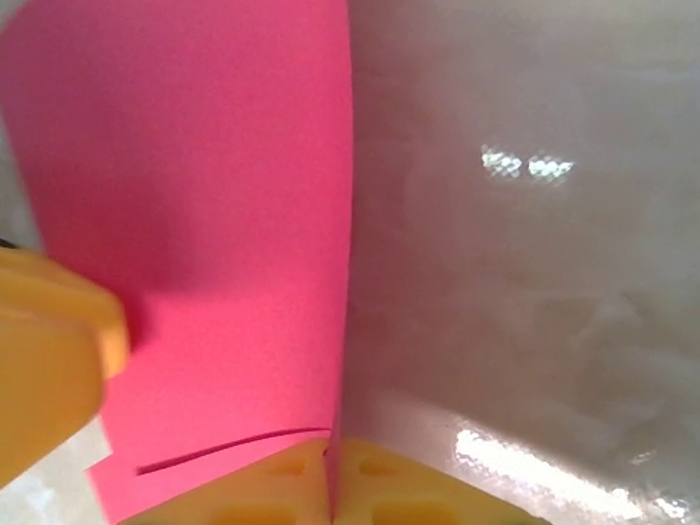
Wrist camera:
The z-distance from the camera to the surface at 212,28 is 108 millimeters.
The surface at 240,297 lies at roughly 119 millimeters from the camera.
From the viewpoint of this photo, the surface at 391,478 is 76 millimeters away.
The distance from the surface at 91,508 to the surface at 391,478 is 122 millimeters.
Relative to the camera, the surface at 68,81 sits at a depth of 126 millimeters.
